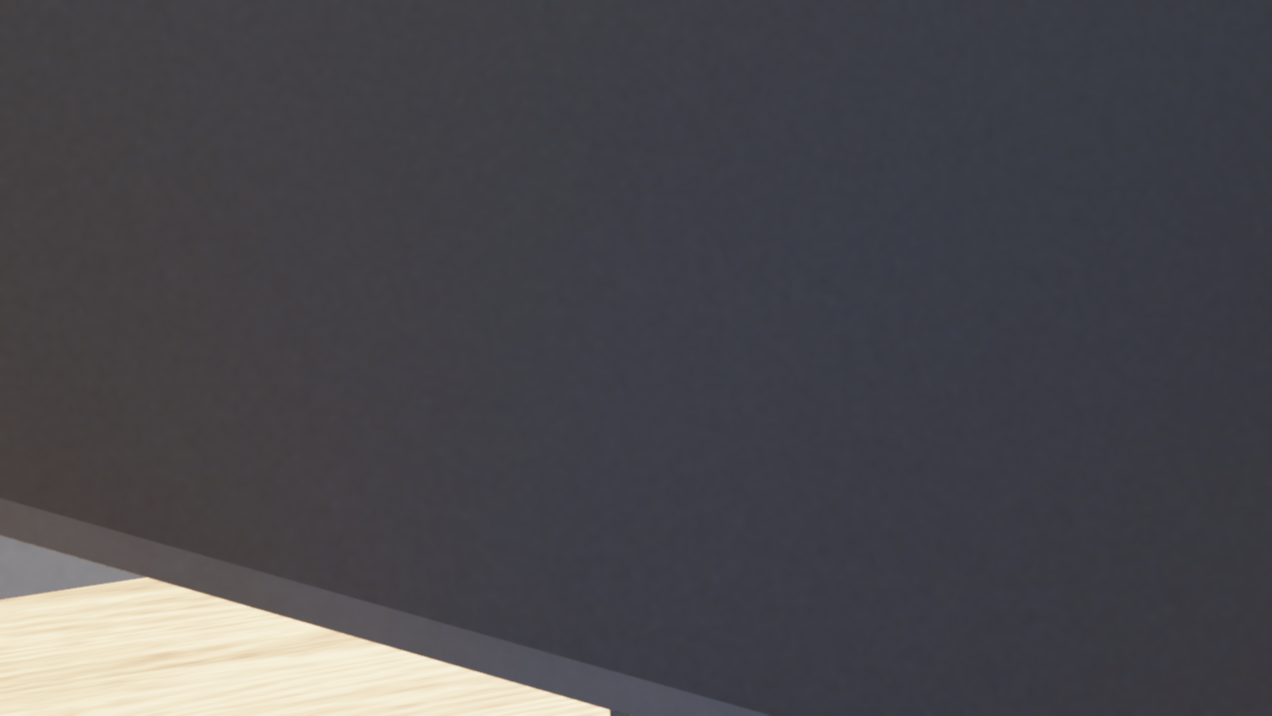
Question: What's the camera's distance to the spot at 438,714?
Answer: roughly 1.075 m

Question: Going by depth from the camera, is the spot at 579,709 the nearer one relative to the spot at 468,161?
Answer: nope

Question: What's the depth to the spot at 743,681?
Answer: roughly 0.841 m

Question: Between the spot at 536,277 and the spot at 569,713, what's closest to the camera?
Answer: the spot at 536,277

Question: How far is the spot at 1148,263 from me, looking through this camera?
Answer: roughly 0.750 m

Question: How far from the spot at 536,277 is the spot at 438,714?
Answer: roughly 0.287 m

